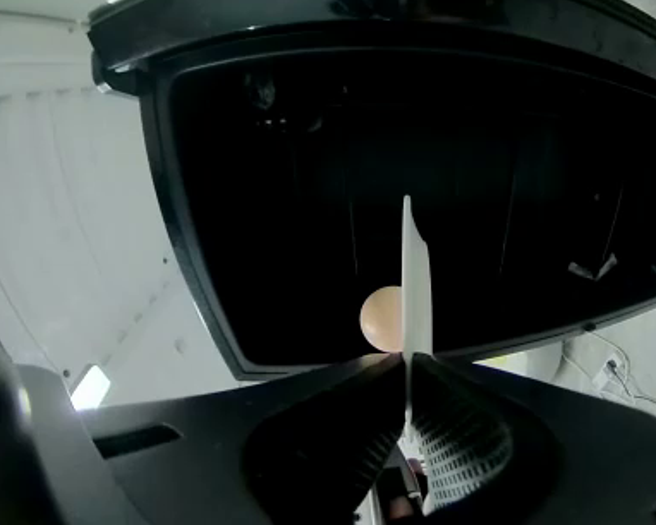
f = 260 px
**Question:** From where the camera stands, is the surface at (201,374) or the surface at (174,208) closer?
**Answer:** The surface at (174,208).

**Question:** the depth at the surface at (607,383)? No need to be exact.
**Answer:** 0.61 m.

**Question:** If you stretched a string from the surface at (201,374) straight to the surface at (492,345), how long would it be? No need to be exact.
**Answer:** 3.61 m.

**Question:** How far back from the lens is the surface at (210,385)? No need to be exact.
**Answer:** 3.28 m.

**Question:** Is the surface at (492,345) in excess of 0.6 m from the lens?
**Answer:** No.

